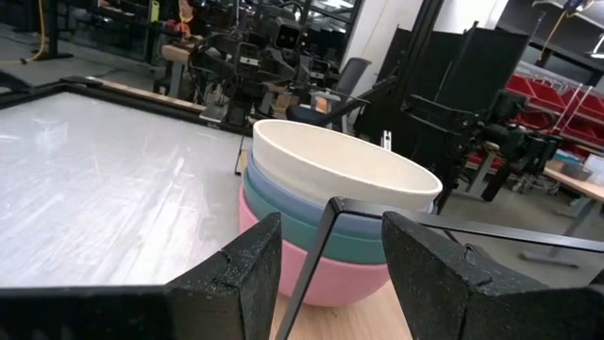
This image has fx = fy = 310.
The white bowl at (x=294, y=143) closer than 20 inches to the fingertips?
Yes
